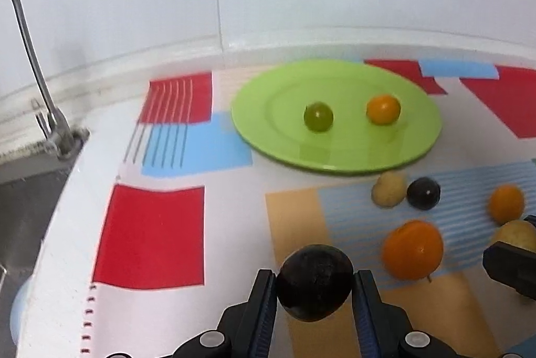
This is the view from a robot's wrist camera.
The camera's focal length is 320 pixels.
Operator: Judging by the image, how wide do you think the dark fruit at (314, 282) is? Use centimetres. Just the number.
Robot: 3.0
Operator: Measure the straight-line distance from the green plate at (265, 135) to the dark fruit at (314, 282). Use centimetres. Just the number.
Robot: 20.2
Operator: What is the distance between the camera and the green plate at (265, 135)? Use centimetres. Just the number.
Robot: 28.6
